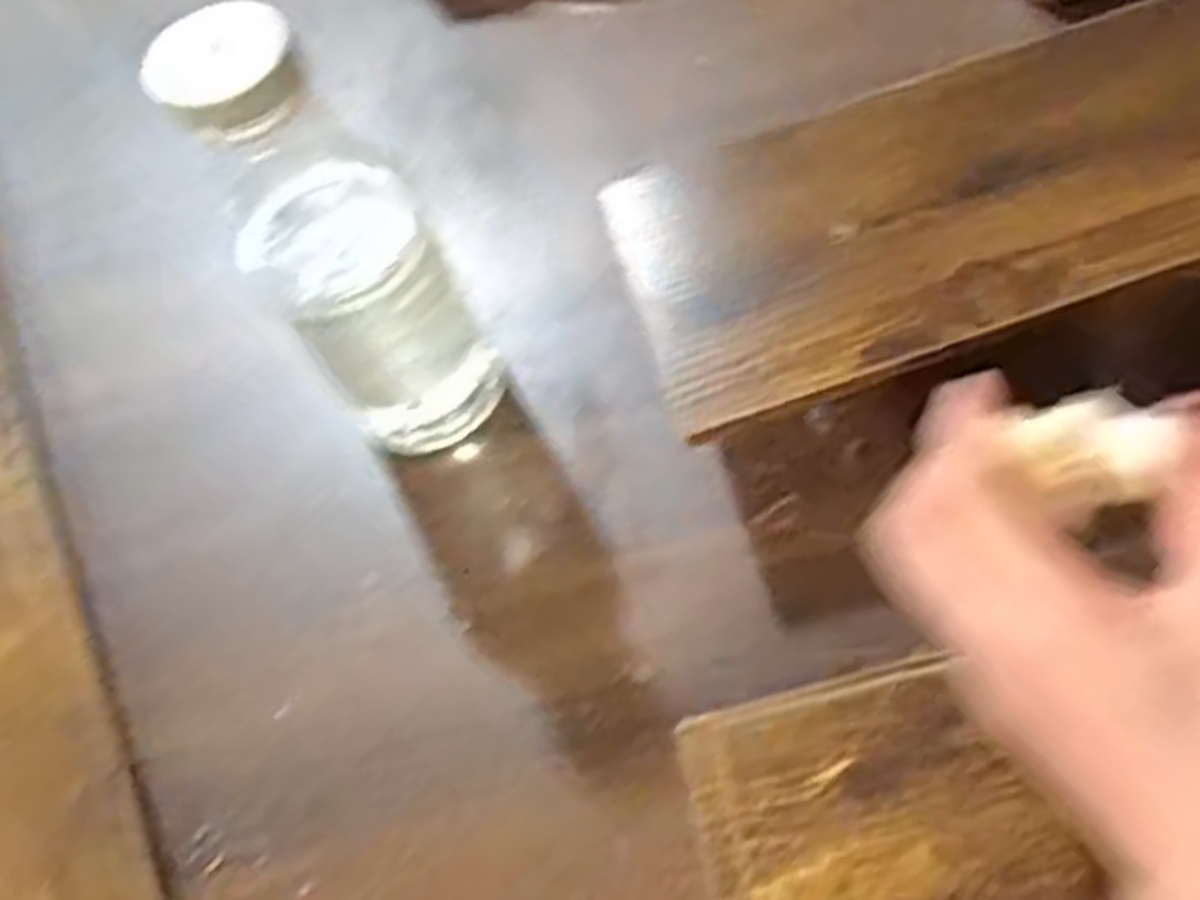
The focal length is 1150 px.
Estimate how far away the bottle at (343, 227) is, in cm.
41.9
